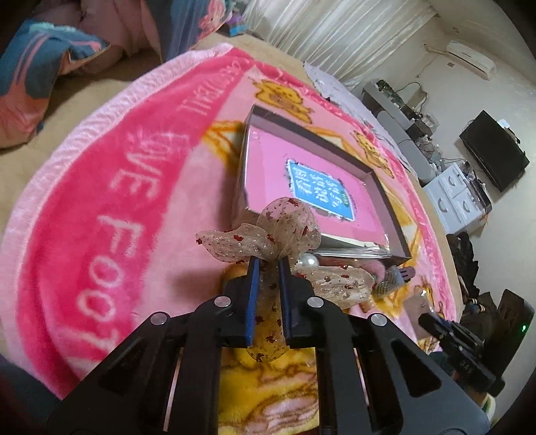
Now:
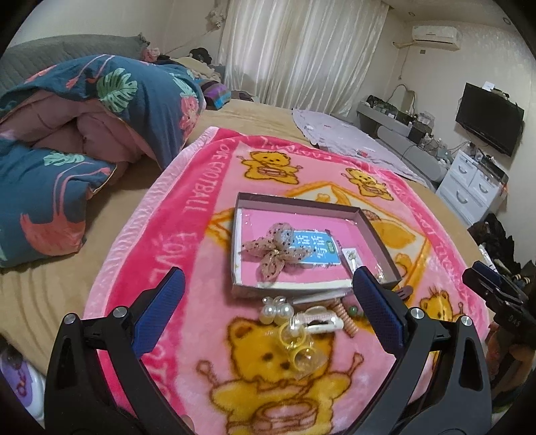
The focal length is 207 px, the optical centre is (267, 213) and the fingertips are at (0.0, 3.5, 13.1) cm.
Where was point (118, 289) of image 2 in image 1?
[60, 193]
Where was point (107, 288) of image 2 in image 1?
[44, 191]
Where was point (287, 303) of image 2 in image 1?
[309, 251]
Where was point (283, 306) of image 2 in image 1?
[307, 254]
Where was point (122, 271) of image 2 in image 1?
[74, 167]
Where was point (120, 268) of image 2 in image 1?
[72, 162]
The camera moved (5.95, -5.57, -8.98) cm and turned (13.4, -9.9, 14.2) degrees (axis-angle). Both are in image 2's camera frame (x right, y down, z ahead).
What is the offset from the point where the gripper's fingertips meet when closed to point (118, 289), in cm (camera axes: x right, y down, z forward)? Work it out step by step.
Match in image 1: (60, 193)
Lens distortion: too large to triangulate
Depth ≈ 22.6 cm
Right of the camera ≈ -21.6 cm
Down from the camera ≈ 11.1 cm
From the fingertips = (right, down, depth) - fingertips = (-21.6, 11.1, 22.6) - (0.0, 3.5, 13.1) = (-21.6, 7.6, 9.5) cm
Between the fingers? no
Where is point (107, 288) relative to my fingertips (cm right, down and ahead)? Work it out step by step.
Match in image 1: (44, 191)
Lens distortion: too large to triangulate
Depth ≈ 21.5 cm
Right of the camera ≈ -23.0 cm
Down from the camera ≈ 10.9 cm
From the fingertips = (right, down, depth) - fingertips = (-23.0, 10.9, 21.5) - (0.0, 3.5, 13.1) = (-23.0, 7.4, 8.4) cm
Between the fingers? no
